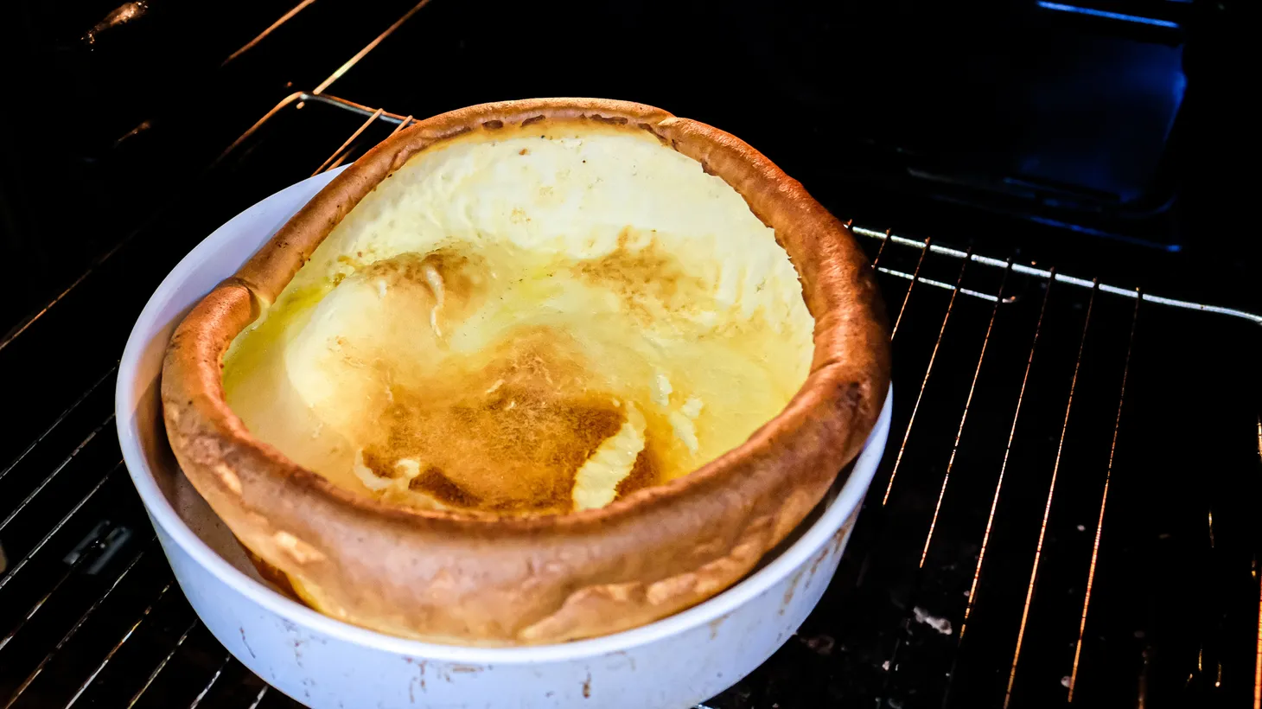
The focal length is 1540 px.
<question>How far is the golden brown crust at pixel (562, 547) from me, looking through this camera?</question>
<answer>Roughly 45.0 centimetres from the viewpoint.</answer>
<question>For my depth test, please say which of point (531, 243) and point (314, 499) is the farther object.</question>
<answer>It's point (531, 243).</answer>
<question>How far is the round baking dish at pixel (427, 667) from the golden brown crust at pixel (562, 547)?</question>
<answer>5.8 centimetres</answer>
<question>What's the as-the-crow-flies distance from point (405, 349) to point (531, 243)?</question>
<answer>approx 7.9 centimetres</answer>
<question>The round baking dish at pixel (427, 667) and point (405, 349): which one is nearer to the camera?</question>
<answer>The closer one is the round baking dish at pixel (427, 667).</answer>
